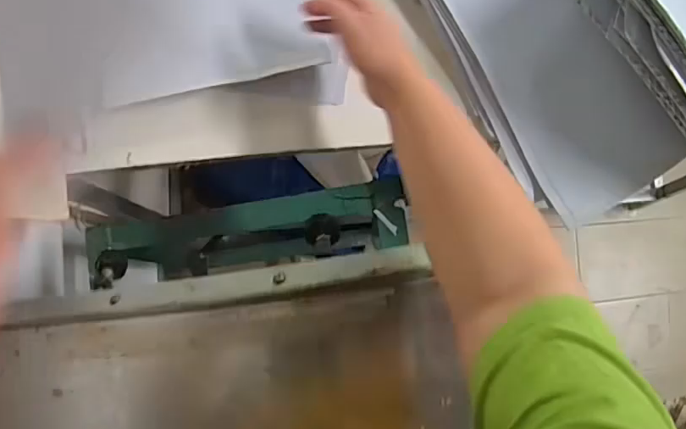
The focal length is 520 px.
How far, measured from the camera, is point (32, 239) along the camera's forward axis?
0.707 m

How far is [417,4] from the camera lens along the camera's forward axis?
57.5 cm

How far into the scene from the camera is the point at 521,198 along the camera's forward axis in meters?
0.360

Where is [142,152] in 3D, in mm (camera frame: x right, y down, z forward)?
(-228, -72, 564)

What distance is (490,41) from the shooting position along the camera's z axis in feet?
1.723

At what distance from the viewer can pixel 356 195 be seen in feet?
2.303

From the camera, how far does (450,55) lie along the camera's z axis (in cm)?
55.7

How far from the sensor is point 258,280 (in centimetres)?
48.7

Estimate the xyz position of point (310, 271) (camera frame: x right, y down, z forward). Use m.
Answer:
(-0.030, 0.054, 0.490)

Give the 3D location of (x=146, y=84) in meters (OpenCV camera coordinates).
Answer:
(-0.224, -0.153, 0.563)

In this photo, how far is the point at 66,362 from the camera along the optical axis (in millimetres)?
474

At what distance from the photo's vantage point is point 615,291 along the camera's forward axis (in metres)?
1.211
